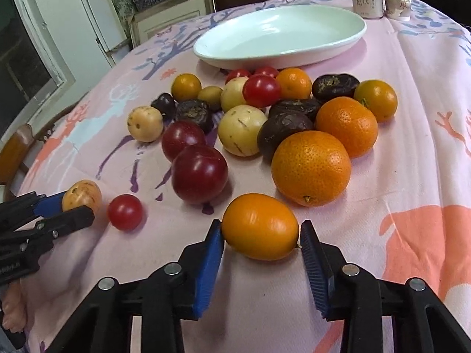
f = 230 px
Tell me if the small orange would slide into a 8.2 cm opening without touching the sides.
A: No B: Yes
B
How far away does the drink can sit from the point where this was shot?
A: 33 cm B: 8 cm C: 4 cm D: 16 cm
A
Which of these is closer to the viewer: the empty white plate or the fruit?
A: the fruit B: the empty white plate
A
